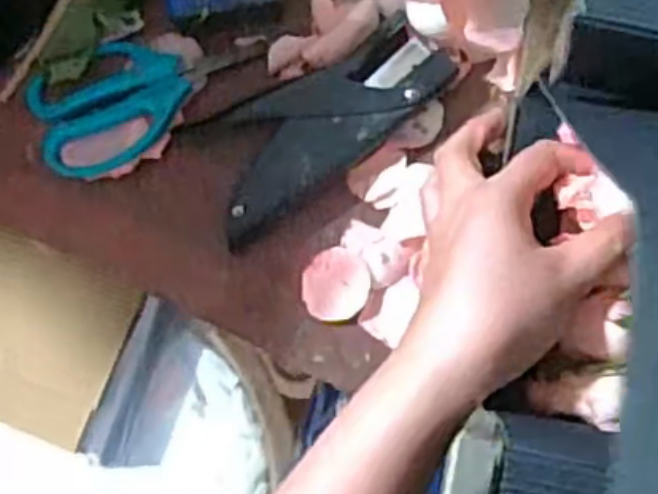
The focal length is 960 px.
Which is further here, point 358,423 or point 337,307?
point 337,307

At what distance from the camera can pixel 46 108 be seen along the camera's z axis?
53.9cm

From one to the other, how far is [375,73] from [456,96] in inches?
1.92

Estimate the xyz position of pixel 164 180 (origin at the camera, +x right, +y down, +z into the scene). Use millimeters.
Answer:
(-91, -38, 544)

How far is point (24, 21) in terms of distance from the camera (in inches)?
21.42

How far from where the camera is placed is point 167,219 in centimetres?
54.1

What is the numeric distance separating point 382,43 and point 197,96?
107mm

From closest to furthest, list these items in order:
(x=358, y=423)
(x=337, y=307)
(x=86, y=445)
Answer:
1. (x=358, y=423)
2. (x=337, y=307)
3. (x=86, y=445)

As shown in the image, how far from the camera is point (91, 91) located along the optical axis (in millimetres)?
537

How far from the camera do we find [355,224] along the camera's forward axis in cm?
52.4

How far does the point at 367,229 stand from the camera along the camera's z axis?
52.1 cm

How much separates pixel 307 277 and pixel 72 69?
17.4 cm

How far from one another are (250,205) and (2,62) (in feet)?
0.54

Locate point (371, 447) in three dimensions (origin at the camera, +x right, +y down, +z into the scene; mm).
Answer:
(17, 74, 378)

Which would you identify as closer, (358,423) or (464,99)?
(358,423)

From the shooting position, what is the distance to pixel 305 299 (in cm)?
52.3

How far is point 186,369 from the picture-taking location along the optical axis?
0.67 metres

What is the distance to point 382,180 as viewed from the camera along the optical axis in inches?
20.55

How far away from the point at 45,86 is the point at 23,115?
0.02m

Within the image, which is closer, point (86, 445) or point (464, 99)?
point (464, 99)

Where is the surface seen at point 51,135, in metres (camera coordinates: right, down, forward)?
(-0.149, -0.061, 0.529)

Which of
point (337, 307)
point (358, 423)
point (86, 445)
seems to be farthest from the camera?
point (86, 445)

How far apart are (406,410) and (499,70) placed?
0.23m
